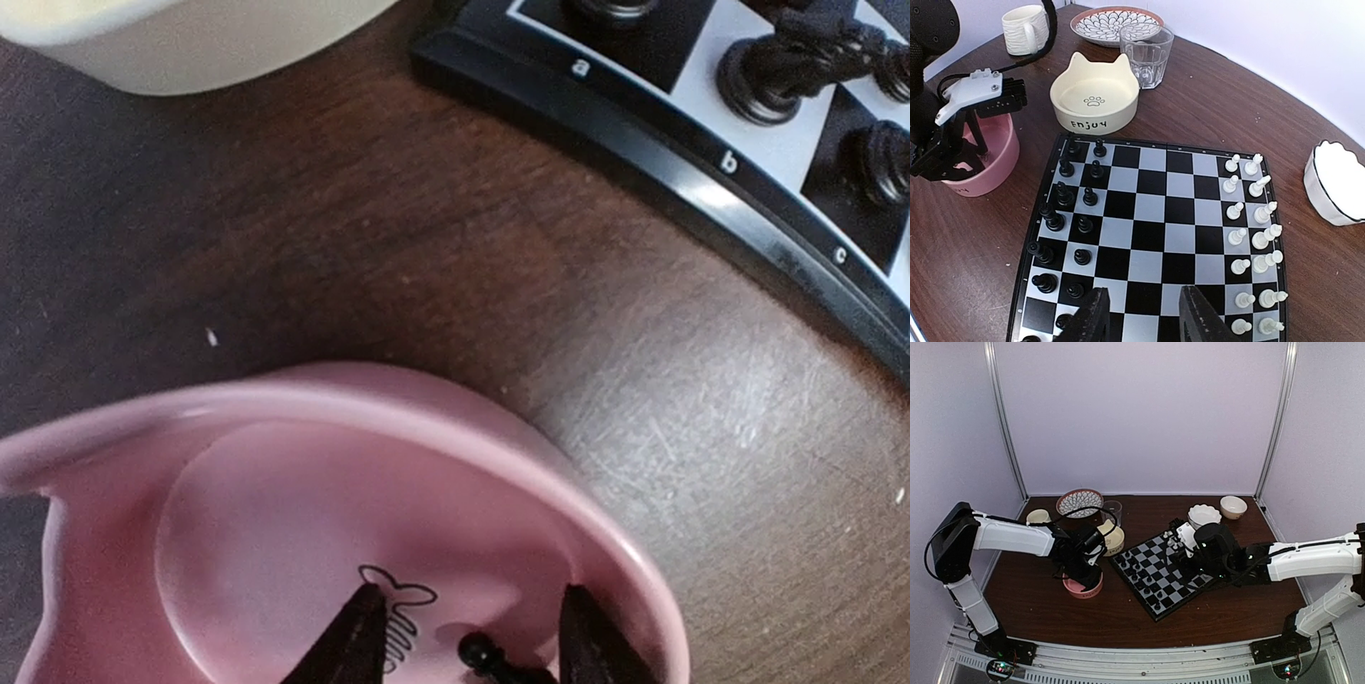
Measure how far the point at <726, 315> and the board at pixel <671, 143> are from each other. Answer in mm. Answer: 41mm
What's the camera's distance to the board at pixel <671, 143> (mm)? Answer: 75mm
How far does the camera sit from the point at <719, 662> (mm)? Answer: 106mm
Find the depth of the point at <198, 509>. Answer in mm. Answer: 91mm
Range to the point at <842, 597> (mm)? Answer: 102mm
